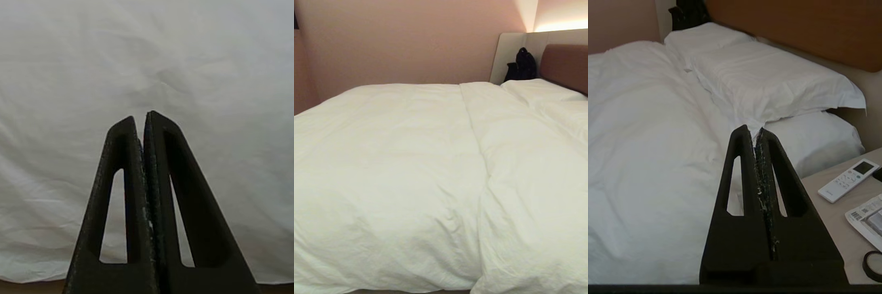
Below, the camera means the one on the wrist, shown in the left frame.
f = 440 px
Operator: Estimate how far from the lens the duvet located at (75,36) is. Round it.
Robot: About 21 inches
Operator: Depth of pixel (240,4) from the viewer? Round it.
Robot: About 21 inches
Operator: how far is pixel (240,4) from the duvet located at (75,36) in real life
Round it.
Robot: About 8 inches
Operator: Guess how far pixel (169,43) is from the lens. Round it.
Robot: About 21 inches
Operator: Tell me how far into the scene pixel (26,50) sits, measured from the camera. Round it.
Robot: About 21 inches
